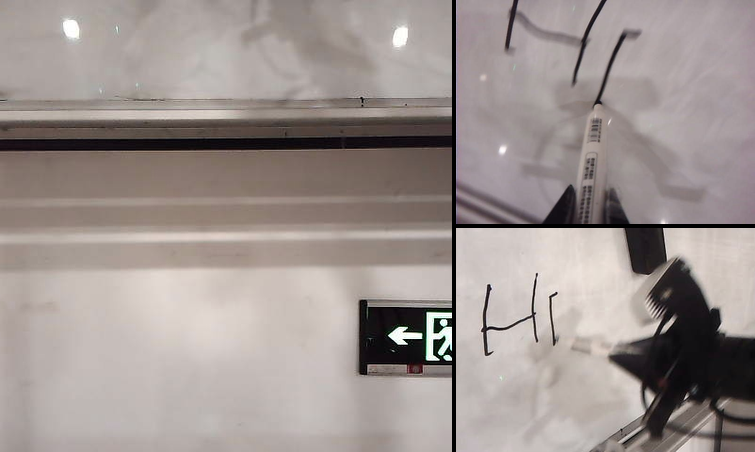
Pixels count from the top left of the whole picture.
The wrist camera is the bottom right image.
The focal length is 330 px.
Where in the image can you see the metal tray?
(677, 433)

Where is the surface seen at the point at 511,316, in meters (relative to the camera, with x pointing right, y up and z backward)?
(-0.099, 0.025, -0.355)

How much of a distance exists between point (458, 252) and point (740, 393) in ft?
0.890

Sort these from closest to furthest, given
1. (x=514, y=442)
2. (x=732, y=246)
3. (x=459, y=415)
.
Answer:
(x=459, y=415), (x=514, y=442), (x=732, y=246)

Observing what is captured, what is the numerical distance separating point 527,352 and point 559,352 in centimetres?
4.6

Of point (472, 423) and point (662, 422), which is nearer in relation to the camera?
point (662, 422)

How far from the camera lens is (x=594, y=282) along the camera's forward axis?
0.423 meters

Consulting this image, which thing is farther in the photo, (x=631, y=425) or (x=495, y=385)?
(x=631, y=425)

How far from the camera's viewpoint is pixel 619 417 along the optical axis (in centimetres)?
54.7

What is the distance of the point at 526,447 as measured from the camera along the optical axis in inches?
16.75

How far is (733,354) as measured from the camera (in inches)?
10.19

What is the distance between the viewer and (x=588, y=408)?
0.485 m

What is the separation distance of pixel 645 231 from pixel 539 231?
145mm

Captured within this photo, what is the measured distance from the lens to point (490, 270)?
1.070ft

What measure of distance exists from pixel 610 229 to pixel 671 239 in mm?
135

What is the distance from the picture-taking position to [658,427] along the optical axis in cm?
25.4

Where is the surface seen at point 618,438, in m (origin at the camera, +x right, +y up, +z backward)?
(0.023, -0.167, -0.558)

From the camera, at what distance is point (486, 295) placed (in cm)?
33.1
